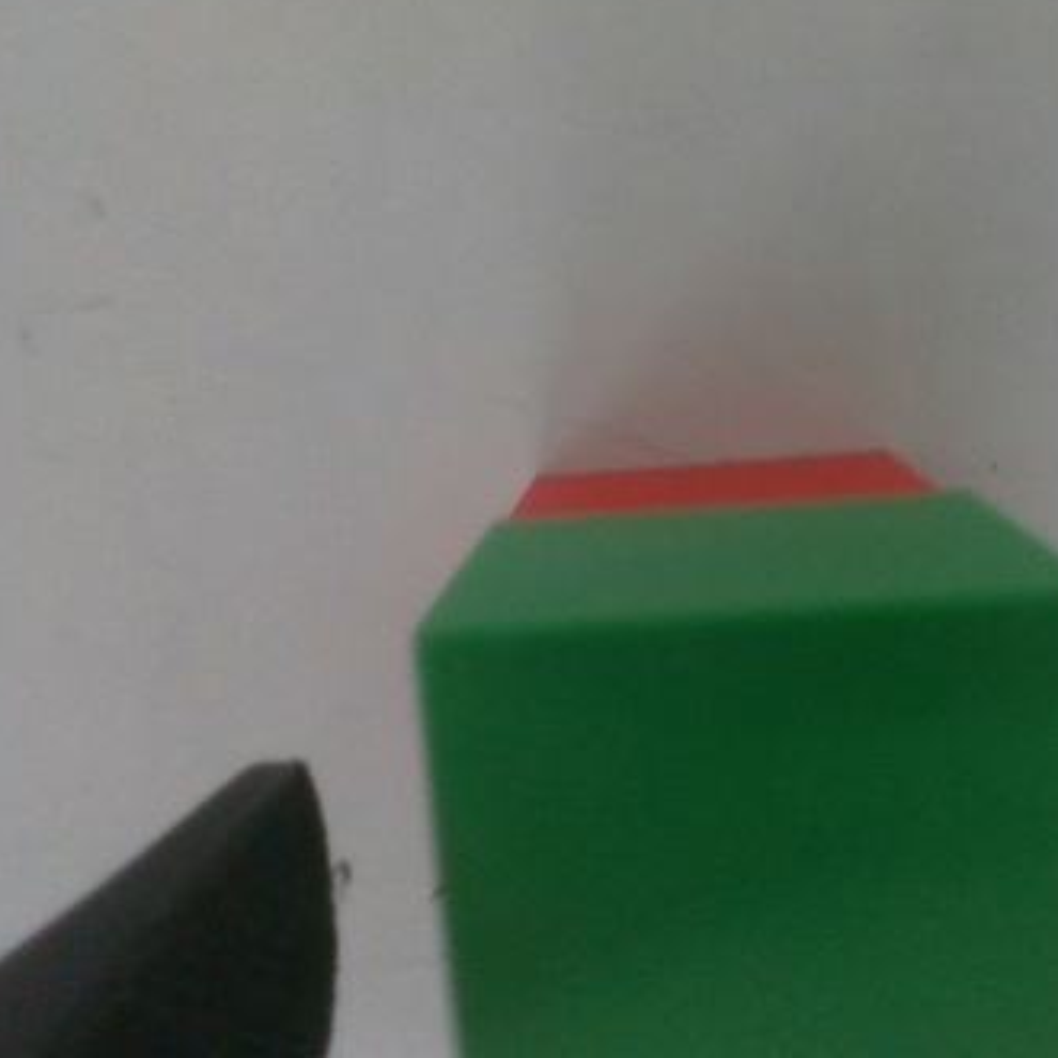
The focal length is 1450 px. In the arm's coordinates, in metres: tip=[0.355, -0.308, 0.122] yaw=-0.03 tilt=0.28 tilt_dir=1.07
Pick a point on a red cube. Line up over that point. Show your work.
Red cube: pixel (716, 482)
Going straight down, the gripper lands at: (786, 857)
Offset right in the image ≈ 0.002 m
Offset up in the image ≈ 0.024 m
Image right, in the arm's axes = (cos(yaw), sin(yaw)) = (cos(-0.03), sin(-0.03)) = (1.000, -0.030)
Image up, in the arm's axes = (-sin(yaw), cos(yaw)) = (0.030, 1.000)
Move = offset right * image right + offset up * image up = 0.002 * (1.000, -0.030) + 0.024 * (0.030, 1.000) = (0.003, 0.024) m
Target = tip + move = (0.355, -0.308) + (0.003, 0.024) = (0.358, -0.284) m
Length of the move = sqrt(0.003^2 + 0.024^2) = 0.024 m
Lined up before the move (within 0.02 m)? 0.024 >= 0.02, so no
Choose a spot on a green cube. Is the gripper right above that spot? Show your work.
Green cube: pixel (774, 771)
Going straight down, the gripper lands at: (786, 857)
Offset right in the image ≈ 0.000 m
Offset up in the image ≈ 0.007 m
Image right, in the arm's axes = (cos(yaw), sin(yaw)) = (cos(-0.03), sin(-0.03)) = (1.000, -0.030)
Image up, in the arm's axes = (-sin(yaw), cos(yaw)) = (0.030, 1.000)
Move = offset right * image right + offset up * image up = 0.000 * (1.000, -0.030) + 0.007 * (0.030, 1.000) = (0.000, 0.007) m
Target = tip + move = (0.355, -0.308) + (0.000, 0.007) = (0.355, -0.301) m
Length of the move = sqrt(0.000^2 + 0.007^2) = 0.007 m
Lined up (within 0.02 m)? 0.007 < 0.02, so yes
